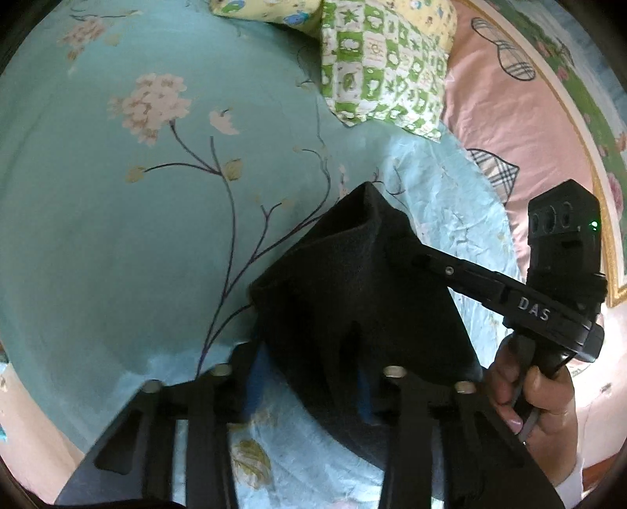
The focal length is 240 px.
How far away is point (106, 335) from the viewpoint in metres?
0.069

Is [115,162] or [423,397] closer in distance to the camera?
[423,397]

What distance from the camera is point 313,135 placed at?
0.631ft

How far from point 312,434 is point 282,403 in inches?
1.02

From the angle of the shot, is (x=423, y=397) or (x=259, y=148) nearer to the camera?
(x=423, y=397)

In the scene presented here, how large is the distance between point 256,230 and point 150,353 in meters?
0.082

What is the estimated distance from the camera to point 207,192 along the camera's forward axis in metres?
0.117

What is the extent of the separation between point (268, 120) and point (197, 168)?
3.22 inches

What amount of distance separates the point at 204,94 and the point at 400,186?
22.2cm

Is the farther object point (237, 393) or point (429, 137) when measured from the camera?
point (429, 137)

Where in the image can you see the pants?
(352, 289)

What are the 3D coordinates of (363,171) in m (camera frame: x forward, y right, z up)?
(0.217, 0.052, 0.088)

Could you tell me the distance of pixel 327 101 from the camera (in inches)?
9.39

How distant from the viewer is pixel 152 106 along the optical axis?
105mm

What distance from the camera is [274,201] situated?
0.462 ft

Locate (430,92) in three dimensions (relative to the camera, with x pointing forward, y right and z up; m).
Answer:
(0.303, 0.212, 0.298)

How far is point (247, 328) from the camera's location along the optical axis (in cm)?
10.7

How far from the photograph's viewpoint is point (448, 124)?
0.447m
